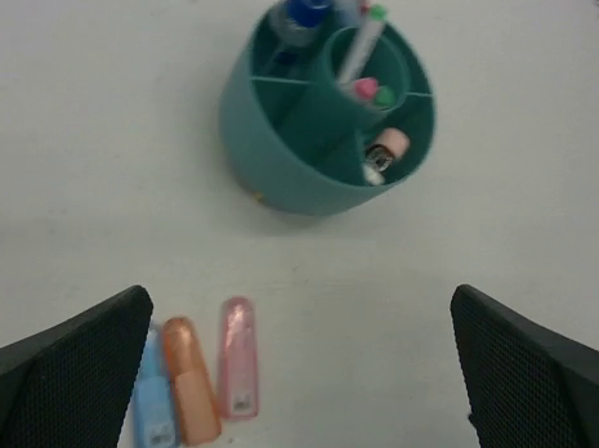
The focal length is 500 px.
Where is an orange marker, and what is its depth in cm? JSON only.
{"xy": [201, 426], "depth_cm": 32.5}
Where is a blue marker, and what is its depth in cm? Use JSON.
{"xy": [295, 18], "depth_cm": 30.5}
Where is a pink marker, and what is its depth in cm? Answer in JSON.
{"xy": [238, 340], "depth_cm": 35.3}
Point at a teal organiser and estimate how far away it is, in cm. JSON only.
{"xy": [298, 134], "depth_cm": 36.2}
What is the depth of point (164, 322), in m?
0.343
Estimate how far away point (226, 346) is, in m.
0.350
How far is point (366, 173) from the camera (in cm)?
34.1
